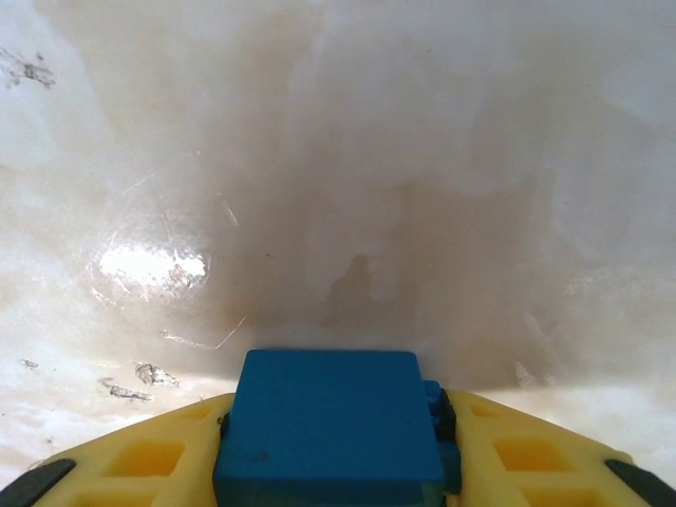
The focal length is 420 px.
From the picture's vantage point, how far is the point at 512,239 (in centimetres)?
8.2

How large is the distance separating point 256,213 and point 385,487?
5.4 centimetres

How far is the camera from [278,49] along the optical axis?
0.068 metres

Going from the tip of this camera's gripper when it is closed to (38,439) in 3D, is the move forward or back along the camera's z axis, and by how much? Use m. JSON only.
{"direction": "forward", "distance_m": 0.021}

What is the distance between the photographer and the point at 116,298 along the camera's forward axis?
9.2 centimetres

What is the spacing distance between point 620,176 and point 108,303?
0.108 m

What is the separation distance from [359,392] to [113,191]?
0.205ft

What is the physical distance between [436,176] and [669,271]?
53 mm

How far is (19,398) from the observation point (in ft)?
0.353

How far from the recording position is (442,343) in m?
0.094

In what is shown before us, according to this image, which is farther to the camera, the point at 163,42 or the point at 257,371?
the point at 257,371

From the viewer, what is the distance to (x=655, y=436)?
10.5cm

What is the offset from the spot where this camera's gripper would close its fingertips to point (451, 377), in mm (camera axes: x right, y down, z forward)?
(26, -7, 5)

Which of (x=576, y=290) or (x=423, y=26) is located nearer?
(x=423, y=26)

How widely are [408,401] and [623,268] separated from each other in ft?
0.169

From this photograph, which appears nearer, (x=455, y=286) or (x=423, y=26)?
(x=423, y=26)

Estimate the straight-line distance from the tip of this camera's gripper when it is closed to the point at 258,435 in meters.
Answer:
0.024

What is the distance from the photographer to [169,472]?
0.066 meters

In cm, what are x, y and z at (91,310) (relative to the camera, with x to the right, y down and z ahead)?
(-5.6, 1.2, 9.4)

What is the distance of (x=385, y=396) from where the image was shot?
8.2 cm

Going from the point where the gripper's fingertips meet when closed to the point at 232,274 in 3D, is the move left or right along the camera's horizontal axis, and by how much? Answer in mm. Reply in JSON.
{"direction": "left", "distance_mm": 23}

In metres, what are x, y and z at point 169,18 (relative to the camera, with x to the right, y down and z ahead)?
(-0.027, -0.039, 0.067)

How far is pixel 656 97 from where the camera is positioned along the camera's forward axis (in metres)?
0.069

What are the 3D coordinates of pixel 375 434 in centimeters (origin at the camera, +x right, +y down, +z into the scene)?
(0.7, 3.2, 7.4)

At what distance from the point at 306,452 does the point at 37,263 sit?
0.070 meters
